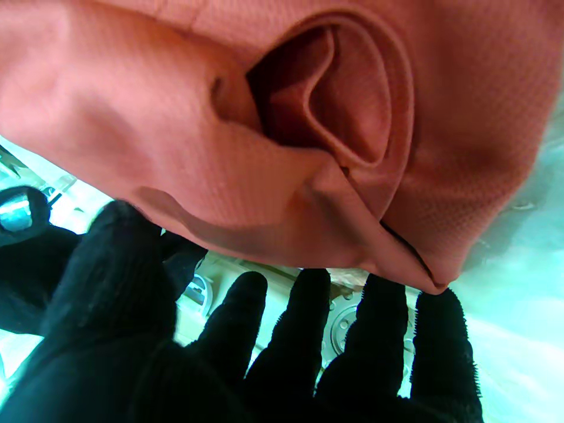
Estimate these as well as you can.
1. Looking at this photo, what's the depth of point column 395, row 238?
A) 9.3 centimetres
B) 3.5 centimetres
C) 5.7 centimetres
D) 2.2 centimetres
A
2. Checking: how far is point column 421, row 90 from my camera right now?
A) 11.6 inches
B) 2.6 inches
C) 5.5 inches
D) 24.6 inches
B
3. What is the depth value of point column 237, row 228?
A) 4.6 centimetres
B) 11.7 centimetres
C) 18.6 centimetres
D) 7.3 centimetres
D
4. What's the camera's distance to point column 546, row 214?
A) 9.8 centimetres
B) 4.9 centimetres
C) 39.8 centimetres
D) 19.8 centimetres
A
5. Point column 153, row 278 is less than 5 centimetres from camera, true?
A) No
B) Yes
A
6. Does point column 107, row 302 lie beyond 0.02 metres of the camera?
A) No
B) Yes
B
